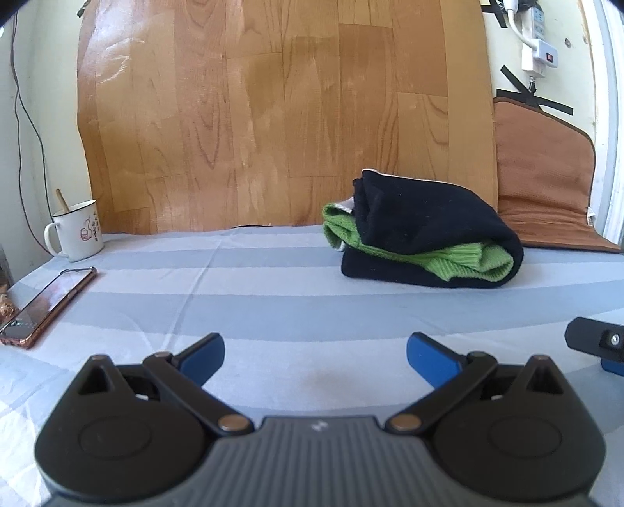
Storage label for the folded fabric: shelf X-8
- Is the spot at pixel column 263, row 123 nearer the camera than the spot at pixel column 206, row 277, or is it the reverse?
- the spot at pixel column 206, row 277
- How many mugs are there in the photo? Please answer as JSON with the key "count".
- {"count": 1}
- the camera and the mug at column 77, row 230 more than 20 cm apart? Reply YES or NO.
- YES
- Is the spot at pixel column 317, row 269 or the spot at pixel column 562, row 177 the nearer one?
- the spot at pixel column 317, row 269
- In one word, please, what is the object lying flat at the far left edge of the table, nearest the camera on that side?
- Phone
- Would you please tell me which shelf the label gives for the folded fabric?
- The label gives shelf X-8.
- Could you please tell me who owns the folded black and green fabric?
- I can't tell from the photo who owns it.
